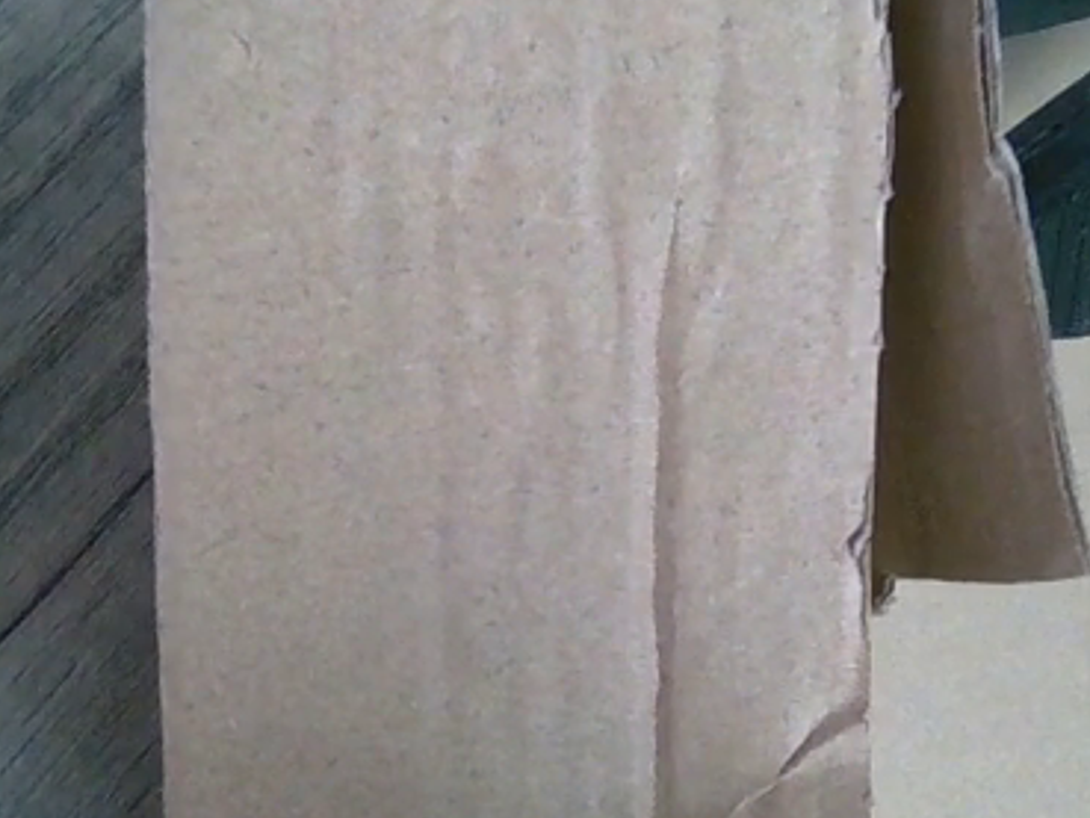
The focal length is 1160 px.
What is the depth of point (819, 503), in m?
0.08
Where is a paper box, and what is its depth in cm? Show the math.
Position in the image: (565, 373)
Opposite edges: (160, 559), (1082, 544)
Apparent span = √((1082 - 160)² + (559 - 544)²) = 922 px
True span ≈ 6.3 cm
Distance = focal length · true span / apparent span = 1160 · 6.3 / 922 = 7.9 cm
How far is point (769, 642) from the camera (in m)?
0.08
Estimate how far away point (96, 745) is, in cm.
16.9
